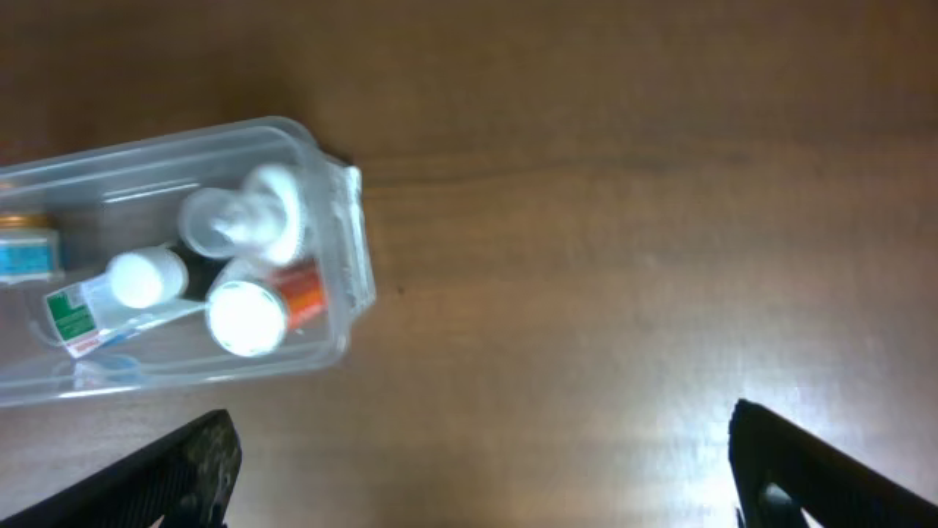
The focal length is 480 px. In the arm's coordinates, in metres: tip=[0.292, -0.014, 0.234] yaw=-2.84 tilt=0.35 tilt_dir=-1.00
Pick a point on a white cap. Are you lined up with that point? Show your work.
White cap: pixel (148, 276)
Spot straight below the gripper: (499, 280)
Offset right in the picture ≈ -0.175 m
Offset up in the picture ≈ 0.014 m
Picture right, in the arm's axes = (cos(yaw), sin(yaw)) = (cos(-2.84), sin(-2.84)) = (-0.955, -0.297)
Picture up, in the arm's axes = (-sin(yaw), cos(yaw)) = (0.297, -0.955)
Move = offset right * picture right + offset up * picture up = -0.175 * (-0.955, -0.297) + 0.014 * (0.297, -0.955) = (0.171, 0.039) m
Goal = tip + move = (0.292, -0.014) + (0.171, 0.039) = (0.463, 0.025) m
Length of the move = sqrt(0.171^2 + 0.039^2) = 0.175 m
Lined up (within 0.02 m)? 0.175 >= 0.02, so no
